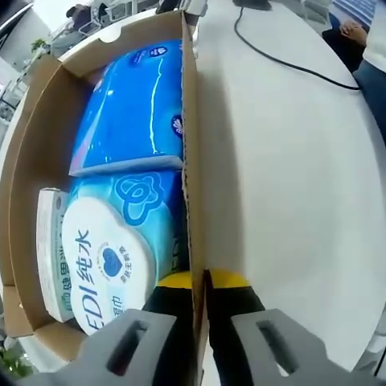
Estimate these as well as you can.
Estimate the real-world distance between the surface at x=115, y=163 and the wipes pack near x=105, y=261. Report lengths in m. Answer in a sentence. I'd say 0.060 m.
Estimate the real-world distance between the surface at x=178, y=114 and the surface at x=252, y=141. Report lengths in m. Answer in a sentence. I'd say 0.079 m.
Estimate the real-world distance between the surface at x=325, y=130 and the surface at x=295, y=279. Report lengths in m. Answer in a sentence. I'd say 0.154 m.
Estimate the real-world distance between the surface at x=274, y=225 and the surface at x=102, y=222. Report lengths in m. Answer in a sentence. I'd say 0.127 m.
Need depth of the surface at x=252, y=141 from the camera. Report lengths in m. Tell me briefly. Approximately 0.144 m.
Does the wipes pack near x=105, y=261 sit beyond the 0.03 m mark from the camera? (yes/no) yes
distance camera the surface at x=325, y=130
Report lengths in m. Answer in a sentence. That's 0.131 m.
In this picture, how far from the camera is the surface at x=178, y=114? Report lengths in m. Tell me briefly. Close to 0.098 m.
